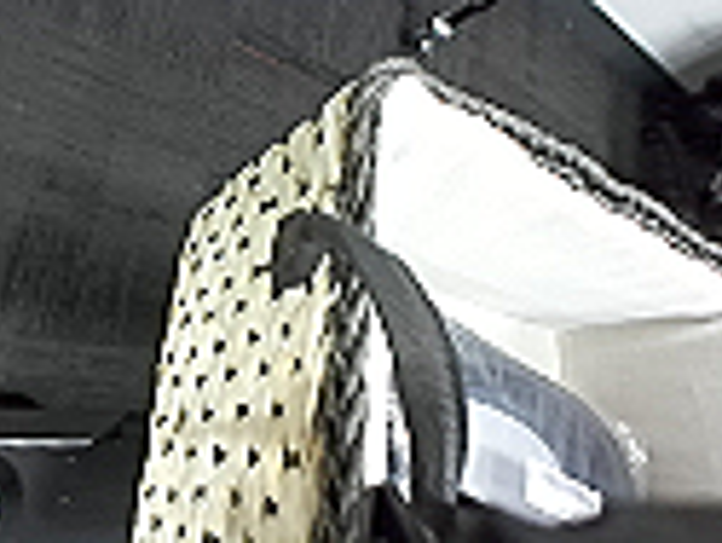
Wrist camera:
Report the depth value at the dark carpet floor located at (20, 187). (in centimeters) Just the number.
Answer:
68.0
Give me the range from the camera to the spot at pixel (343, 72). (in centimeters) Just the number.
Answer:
109.7
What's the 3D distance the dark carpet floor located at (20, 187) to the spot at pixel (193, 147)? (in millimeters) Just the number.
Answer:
277
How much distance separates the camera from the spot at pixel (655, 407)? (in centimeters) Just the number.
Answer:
42.1
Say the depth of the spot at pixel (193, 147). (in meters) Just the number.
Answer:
0.858
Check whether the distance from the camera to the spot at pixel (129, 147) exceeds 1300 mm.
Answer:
Nope.
